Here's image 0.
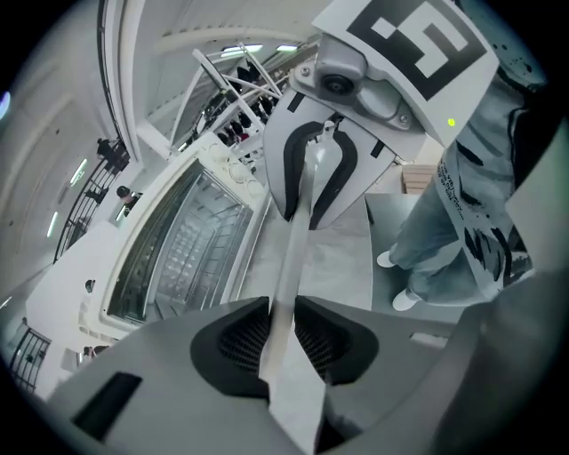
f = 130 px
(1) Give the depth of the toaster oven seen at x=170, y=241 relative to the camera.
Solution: approximately 20.5 cm
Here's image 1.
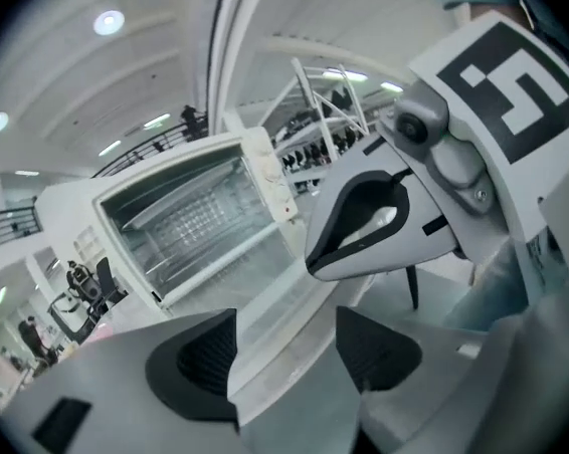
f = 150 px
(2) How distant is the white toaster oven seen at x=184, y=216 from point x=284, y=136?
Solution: approximately 151.6 cm
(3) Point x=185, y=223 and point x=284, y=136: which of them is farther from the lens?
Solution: point x=284, y=136
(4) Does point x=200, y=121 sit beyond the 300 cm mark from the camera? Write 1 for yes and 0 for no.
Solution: 1
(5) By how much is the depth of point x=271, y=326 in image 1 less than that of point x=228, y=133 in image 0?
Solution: 173.7 cm
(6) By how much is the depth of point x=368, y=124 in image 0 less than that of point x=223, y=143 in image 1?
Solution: 23.3 cm
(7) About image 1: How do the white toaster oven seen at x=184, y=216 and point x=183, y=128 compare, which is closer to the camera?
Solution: the white toaster oven seen at x=184, y=216
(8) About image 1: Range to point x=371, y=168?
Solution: approximately 10.5 cm
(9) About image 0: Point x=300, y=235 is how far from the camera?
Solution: approximately 11.3 cm
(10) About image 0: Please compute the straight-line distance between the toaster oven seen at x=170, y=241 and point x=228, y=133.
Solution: approximately 247.7 cm
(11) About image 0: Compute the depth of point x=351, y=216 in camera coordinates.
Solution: approximately 25.3 cm
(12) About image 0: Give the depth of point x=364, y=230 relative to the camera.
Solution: approximately 22.4 cm
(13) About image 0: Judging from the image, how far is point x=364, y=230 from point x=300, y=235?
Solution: approximately 17.3 cm
